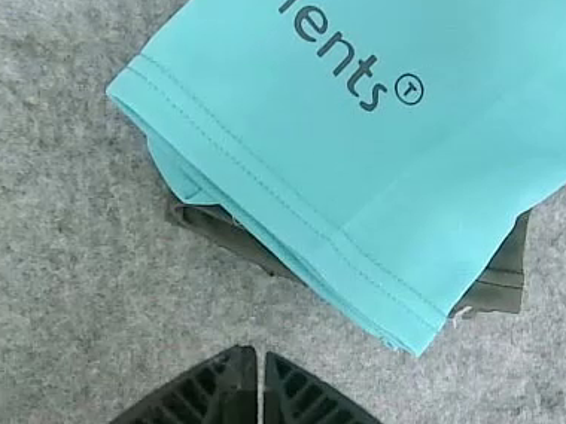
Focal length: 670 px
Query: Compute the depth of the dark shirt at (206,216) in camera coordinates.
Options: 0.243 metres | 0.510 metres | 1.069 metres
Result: 0.243 metres
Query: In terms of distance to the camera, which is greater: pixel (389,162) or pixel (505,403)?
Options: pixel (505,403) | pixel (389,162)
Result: pixel (505,403)
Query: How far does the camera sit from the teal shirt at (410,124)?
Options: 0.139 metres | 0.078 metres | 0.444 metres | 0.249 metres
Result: 0.249 metres
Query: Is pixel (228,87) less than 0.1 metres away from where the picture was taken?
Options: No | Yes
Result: No
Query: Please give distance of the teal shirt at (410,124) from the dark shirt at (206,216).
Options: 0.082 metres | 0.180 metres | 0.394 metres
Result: 0.082 metres
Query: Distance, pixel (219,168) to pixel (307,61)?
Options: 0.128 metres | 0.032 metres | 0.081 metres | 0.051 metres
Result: 0.051 metres
